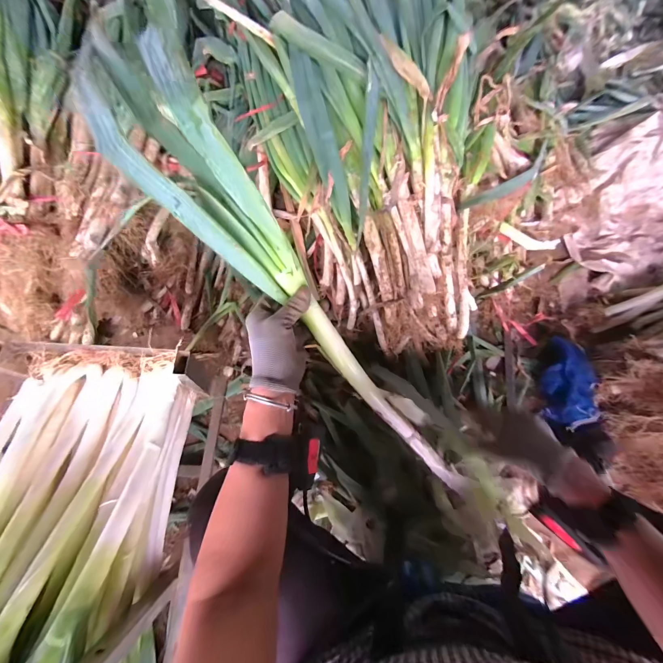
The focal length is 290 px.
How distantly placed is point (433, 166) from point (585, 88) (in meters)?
1.093

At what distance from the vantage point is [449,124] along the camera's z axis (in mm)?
566

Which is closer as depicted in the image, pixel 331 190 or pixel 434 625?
pixel 434 625

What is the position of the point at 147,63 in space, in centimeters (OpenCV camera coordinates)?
(-17.5, -25.5, 27.7)

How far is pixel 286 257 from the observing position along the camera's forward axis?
0.332 metres

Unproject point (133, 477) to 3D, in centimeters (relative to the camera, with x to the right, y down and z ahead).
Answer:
(-27.6, 20.3, 40.6)

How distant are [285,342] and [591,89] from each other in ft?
5.209

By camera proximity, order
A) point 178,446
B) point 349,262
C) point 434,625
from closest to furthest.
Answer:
point 434,625 → point 178,446 → point 349,262

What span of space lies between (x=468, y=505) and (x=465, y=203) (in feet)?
1.929

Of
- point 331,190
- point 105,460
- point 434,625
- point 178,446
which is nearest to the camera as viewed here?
point 434,625

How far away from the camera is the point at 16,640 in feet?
1.020

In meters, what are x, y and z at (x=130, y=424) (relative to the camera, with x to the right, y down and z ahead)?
(-0.320, 0.148, 0.463)

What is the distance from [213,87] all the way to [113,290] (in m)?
0.581

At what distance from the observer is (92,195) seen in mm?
624

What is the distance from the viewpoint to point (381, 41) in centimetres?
53.2

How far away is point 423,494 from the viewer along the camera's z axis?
0.544 m

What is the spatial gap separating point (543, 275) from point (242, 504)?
1.053 m

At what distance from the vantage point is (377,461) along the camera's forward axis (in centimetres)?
58.6

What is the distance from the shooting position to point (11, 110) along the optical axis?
66.4 cm

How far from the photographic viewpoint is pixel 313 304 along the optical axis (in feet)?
1.182

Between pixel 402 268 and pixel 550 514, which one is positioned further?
pixel 402 268

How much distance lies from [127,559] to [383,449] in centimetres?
42.9
